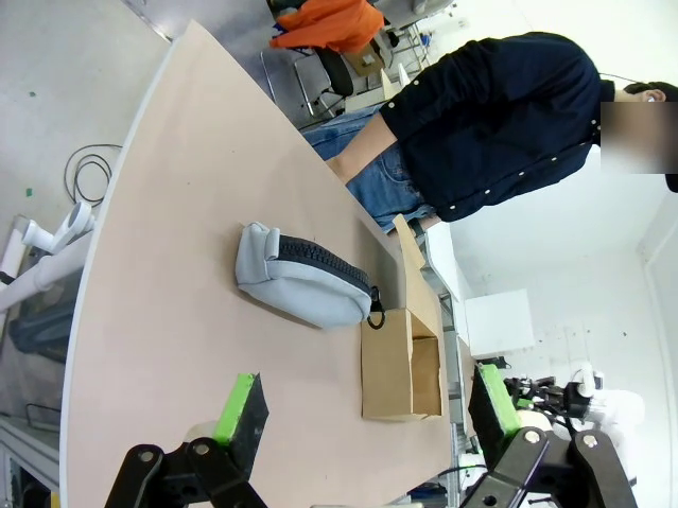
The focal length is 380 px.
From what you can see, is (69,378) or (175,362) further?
(175,362)

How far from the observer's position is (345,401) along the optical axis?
0.558m

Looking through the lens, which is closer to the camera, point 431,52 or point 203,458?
point 203,458

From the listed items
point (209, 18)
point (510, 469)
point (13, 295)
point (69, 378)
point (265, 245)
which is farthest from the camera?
point (209, 18)

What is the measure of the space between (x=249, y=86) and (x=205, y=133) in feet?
0.467

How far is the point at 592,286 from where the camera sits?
301.5 cm

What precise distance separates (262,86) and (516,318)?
7.089 feet

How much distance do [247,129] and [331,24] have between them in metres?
1.847

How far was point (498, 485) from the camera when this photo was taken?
6.9 cm

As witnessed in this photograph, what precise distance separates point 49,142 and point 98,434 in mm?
1102

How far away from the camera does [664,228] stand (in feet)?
7.933

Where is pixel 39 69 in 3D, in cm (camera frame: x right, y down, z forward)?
(-97.1, -60.5, 86.4)

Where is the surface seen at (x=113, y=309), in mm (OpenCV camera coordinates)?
(-174, 42, 258)

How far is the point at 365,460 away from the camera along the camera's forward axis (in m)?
0.575

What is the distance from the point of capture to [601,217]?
270.6 centimetres

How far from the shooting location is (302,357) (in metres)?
0.482

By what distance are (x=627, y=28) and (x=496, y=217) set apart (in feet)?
6.084

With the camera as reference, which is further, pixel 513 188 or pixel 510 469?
pixel 513 188

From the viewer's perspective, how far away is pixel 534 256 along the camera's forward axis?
126.86 inches

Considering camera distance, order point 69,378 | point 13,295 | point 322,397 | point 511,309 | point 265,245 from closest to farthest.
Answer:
point 69,378 < point 265,245 < point 322,397 < point 13,295 < point 511,309

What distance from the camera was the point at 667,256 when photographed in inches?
95.24

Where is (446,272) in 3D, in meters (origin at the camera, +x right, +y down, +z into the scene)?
(0.465, 0.078, 1.623)

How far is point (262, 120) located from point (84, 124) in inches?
36.95
